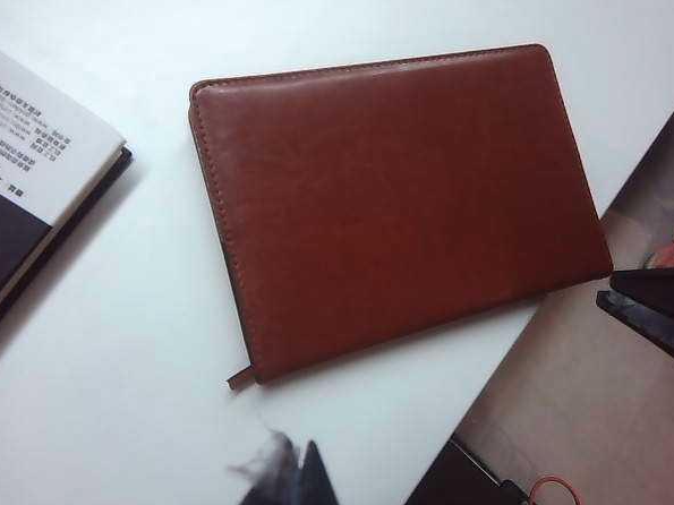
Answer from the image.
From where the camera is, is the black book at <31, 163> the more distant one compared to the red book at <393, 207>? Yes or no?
No

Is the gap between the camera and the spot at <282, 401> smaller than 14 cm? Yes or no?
No

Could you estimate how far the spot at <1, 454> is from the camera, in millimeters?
Roughly 221 mm

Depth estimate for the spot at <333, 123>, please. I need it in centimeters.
Roughly 26.3 cm

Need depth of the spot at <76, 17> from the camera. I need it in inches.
Roughly 10.1 in

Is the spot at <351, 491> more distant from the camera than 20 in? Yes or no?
No

